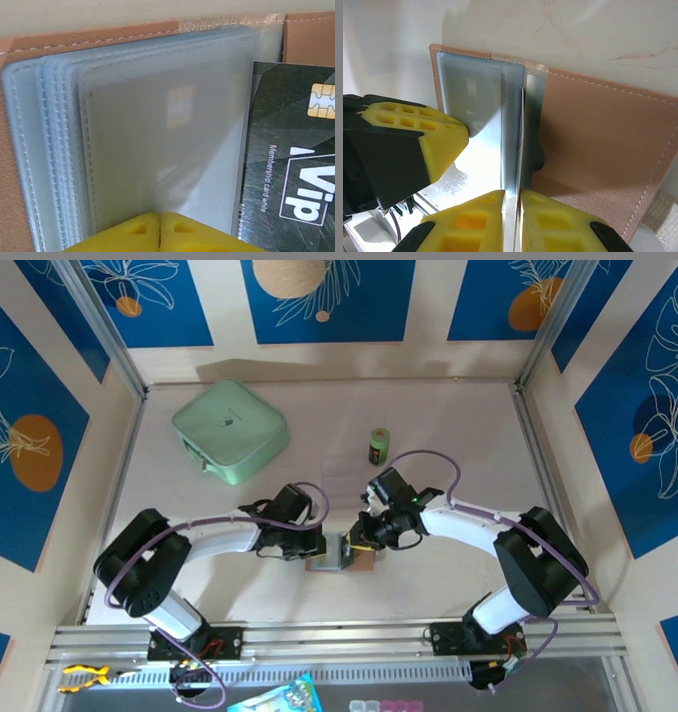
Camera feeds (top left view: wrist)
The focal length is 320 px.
So how far away from us is the dark credit card at [324, 176] in this picture in mm? Answer: ~100mm
Can you tell how far the spot at [81, 153] is from the camera in mm? Answer: ~70mm
Tell me how far into the scene the spot at [220, 153] sits, measured from the camera. Report lengths in mm. Answer: ~98mm
What distance is the spot at [328, 161] from the camera at in mm? Answer: ~98mm
In this image, which is closer: the spot at [320, 33] or the spot at [115, 10]? Answer: The spot at [115, 10]
